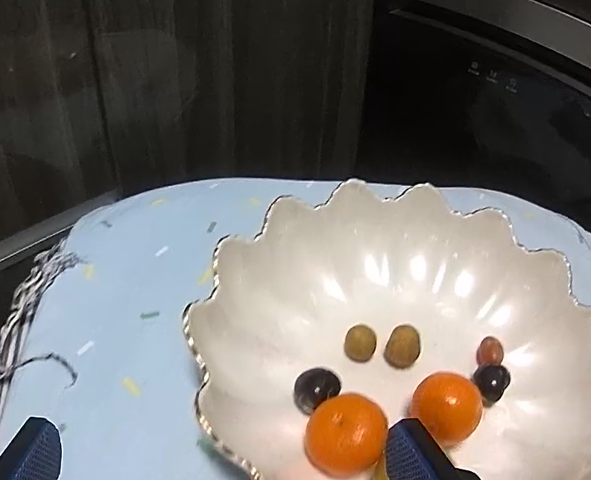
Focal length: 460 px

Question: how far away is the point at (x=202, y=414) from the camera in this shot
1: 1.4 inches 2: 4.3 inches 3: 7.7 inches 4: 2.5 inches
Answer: 3

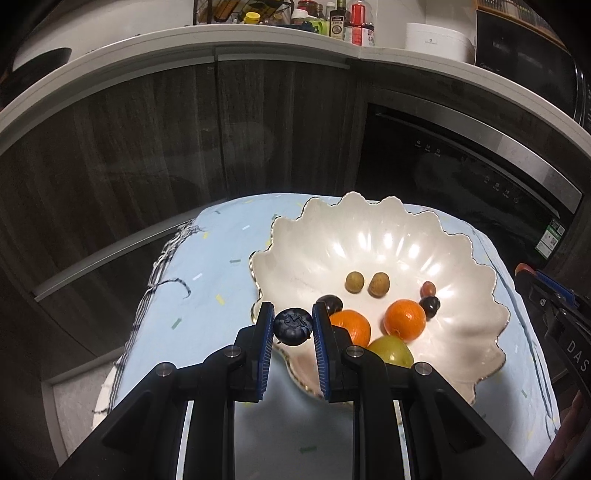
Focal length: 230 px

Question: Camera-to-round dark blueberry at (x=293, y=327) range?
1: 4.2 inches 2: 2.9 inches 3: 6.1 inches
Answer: 1

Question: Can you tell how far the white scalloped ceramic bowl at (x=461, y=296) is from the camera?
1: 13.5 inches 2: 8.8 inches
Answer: 2

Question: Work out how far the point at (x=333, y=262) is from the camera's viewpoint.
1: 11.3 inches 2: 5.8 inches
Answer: 1

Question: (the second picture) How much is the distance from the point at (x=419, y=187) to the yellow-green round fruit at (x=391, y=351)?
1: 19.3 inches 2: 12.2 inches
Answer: 1

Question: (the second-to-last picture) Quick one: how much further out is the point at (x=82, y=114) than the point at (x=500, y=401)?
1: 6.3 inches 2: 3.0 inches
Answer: 1

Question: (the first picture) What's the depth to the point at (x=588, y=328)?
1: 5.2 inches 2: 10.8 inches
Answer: 2

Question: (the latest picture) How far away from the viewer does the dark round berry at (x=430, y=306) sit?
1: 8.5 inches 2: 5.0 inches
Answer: 1

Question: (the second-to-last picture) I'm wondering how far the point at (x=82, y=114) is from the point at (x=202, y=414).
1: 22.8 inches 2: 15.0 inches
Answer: 2

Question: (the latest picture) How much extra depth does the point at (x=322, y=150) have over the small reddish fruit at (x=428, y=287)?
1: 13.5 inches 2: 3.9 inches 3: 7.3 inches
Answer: 1

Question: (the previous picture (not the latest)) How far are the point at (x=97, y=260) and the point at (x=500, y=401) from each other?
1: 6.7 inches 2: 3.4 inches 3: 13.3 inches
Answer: 3

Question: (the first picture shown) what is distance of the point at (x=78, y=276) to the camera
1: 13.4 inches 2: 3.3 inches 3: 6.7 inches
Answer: 1

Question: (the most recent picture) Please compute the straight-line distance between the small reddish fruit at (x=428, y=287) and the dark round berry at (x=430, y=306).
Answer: 1.2 inches

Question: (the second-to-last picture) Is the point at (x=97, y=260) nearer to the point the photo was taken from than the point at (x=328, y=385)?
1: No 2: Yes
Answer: 1

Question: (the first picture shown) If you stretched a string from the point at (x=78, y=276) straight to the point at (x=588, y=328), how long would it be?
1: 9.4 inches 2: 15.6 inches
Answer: 2

